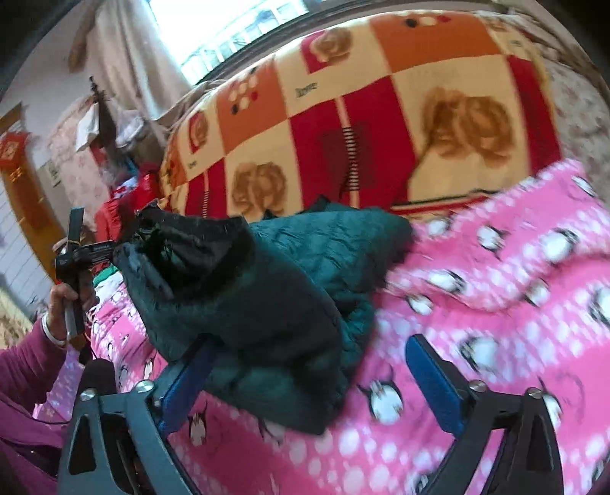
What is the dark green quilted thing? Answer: It looks like a padded jacket.
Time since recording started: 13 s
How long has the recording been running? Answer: It has been running for 13 seconds.
Of the pink penguin blanket at (496, 305) and the spot at (199, 129), which one is farther from the camera? Answer: In this photo, of the spot at (199, 129) and the pink penguin blanket at (496, 305), the more distant one is the spot at (199, 129).
Which one is farther, camera-wise: the spot at (462, 244) or the spot at (339, 125)? Answer: Checking the spot at (462, 244) against the spot at (339, 125), the farther from the camera turns out to be the spot at (339, 125).
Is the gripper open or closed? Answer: It's open.
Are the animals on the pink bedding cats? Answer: No, the animals on the pink bedding are penguins.
